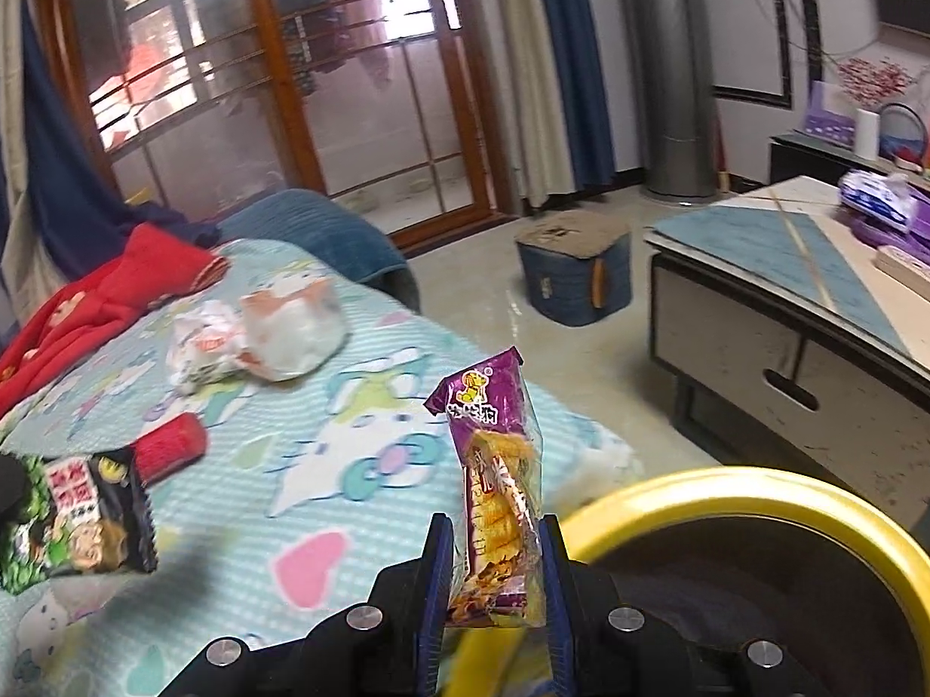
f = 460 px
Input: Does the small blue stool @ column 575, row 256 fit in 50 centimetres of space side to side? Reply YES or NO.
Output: YES.
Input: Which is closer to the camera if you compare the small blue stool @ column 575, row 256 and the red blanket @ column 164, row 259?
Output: red blanket
